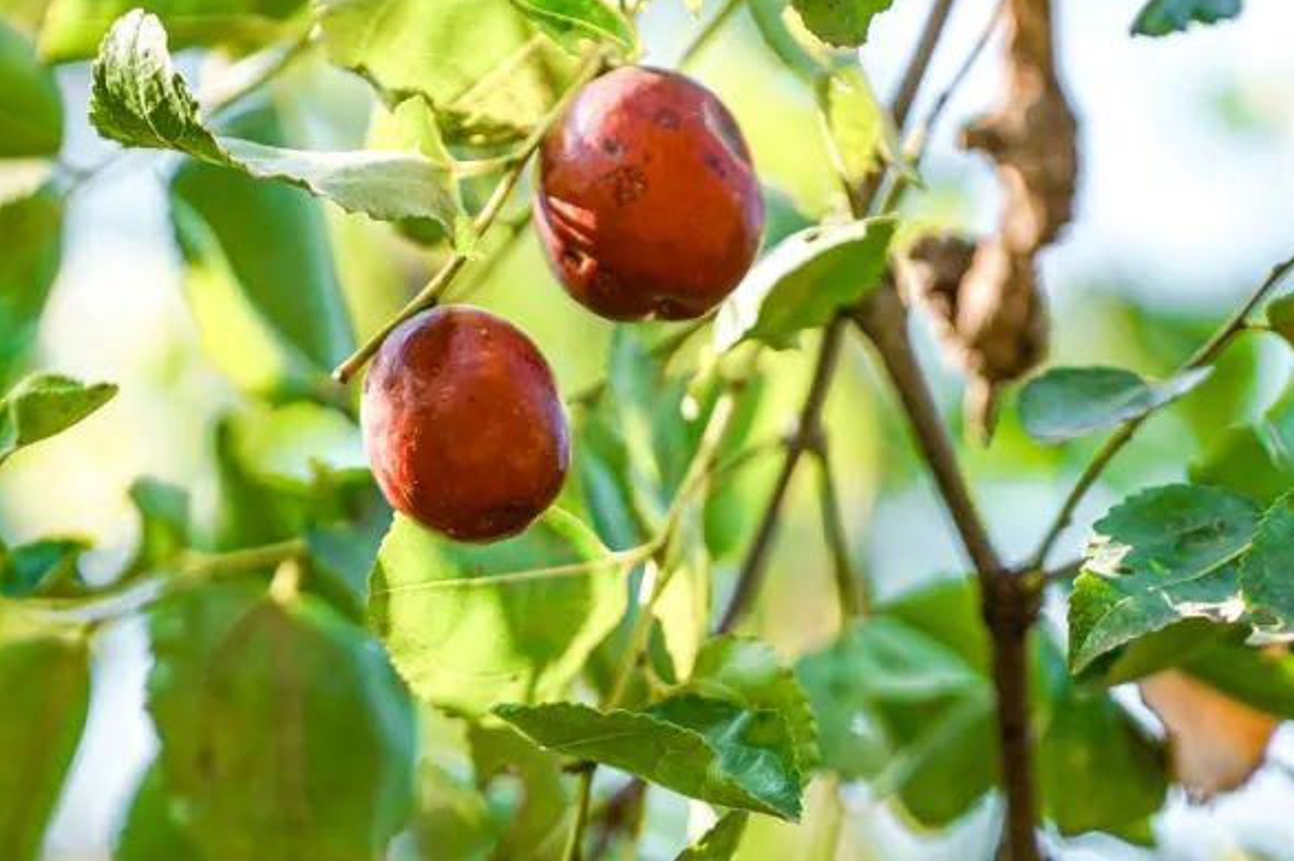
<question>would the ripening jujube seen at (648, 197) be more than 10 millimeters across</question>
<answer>Yes.</answer>
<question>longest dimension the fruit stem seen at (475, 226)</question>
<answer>Roughly 47 millimeters.</answer>
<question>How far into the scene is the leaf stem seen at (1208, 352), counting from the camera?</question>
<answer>Roughly 494 millimeters.</answer>
